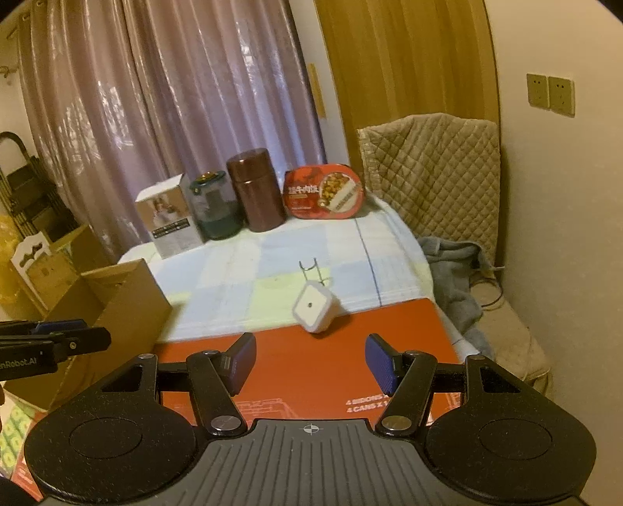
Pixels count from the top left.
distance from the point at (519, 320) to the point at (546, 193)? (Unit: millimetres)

I'd say 368 millimetres.

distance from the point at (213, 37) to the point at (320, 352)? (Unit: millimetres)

I'd say 1550 millimetres.

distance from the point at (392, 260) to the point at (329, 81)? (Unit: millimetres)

I'd say 530 millimetres.

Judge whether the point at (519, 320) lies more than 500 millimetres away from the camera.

yes

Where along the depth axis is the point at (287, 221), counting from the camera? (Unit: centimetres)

About 72.9 centimetres.

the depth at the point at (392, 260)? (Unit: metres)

That's 0.517 metres.

